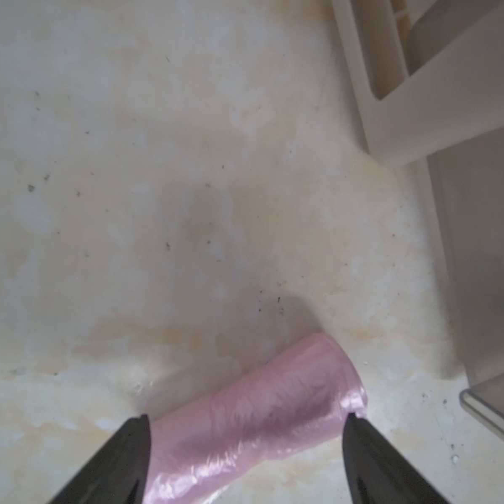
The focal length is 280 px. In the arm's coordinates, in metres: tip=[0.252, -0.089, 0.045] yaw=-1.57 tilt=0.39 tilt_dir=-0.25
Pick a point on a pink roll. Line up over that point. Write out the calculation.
Pink roll: at (265, 405)
Where the gripper would land: (234, 395)
Offset right in the picture ≈ 0.012 m
Offset up in the picture ≈ -0.002 m
Picture right, in the arm's axes = (cos(yaw), sin(yaw)) = (cos(-1.57), sin(-1.57)) = (0.001, -1.000)
Picture up, in the arm's axes = (-sin(yaw), cos(yaw)) = (1.000, 0.001)
Move = offset right · picture right + offset up · picture up = 0.012 · (0.001, -1.000) + (-0.002) · (1.000, 0.001) = (-0.002, -0.012) m
Goal = tip + move = (0.252, -0.089) + (-0.002, -0.012) = (0.250, -0.101) m
Length of the move = √((-0.002)² + (-0.012)²) = 0.012 m
Lined up before moving (within 0.02 m)? 0.012 < 0.02, so yes
